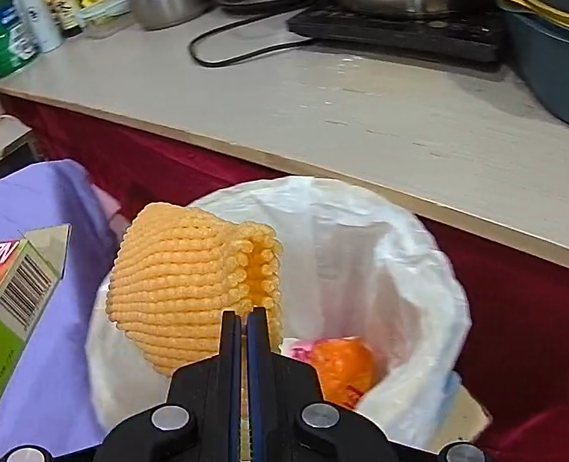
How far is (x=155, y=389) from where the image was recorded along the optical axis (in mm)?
336

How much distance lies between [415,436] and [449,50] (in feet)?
1.256

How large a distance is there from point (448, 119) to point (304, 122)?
0.450 ft

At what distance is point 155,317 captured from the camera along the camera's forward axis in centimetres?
15.2

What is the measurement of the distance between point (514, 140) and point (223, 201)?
10.20 inches

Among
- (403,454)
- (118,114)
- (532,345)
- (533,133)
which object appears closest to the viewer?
(403,454)

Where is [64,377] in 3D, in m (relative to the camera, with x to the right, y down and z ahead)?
(-0.167, 0.115, 0.316)

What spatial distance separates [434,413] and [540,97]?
0.311 metres

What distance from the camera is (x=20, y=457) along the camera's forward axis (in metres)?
0.062

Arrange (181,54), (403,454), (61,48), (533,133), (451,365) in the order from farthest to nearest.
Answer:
1. (61,48)
2. (181,54)
3. (533,133)
4. (451,365)
5. (403,454)

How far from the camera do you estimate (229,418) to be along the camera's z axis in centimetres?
8.3

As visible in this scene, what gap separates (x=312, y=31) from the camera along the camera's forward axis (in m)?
0.542

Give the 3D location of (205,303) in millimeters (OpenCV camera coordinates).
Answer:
(-24, 23, 141)

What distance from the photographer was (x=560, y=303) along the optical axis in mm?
378

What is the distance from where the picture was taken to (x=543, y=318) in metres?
0.403

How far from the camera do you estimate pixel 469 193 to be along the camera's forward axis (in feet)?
1.059

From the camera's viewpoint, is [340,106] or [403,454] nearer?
[403,454]

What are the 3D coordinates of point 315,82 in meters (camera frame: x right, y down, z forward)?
(0.036, -0.165, 0.500)

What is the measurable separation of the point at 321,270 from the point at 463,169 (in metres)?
0.158

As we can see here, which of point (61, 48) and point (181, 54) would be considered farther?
point (61, 48)

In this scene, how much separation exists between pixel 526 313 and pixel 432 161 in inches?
7.48

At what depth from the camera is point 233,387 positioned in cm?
9.3

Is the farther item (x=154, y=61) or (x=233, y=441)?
(x=154, y=61)
